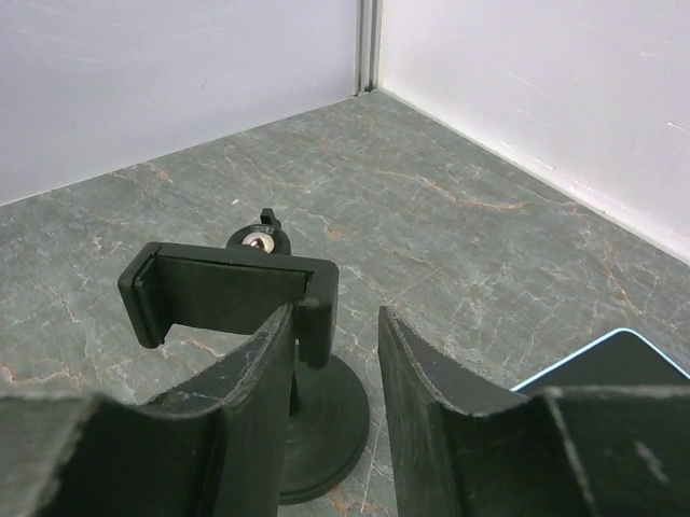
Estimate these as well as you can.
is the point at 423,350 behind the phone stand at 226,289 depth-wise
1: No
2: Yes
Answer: 1
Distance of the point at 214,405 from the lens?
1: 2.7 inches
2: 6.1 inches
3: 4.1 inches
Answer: 1
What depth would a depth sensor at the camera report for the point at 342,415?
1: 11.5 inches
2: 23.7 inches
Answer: 1
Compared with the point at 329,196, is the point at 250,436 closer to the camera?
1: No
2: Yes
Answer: 2
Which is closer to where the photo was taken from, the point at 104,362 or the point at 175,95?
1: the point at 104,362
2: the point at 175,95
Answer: 1
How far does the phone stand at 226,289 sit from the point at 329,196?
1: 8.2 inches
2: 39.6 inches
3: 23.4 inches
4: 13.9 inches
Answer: 4
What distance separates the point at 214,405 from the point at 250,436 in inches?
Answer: 0.4 inches
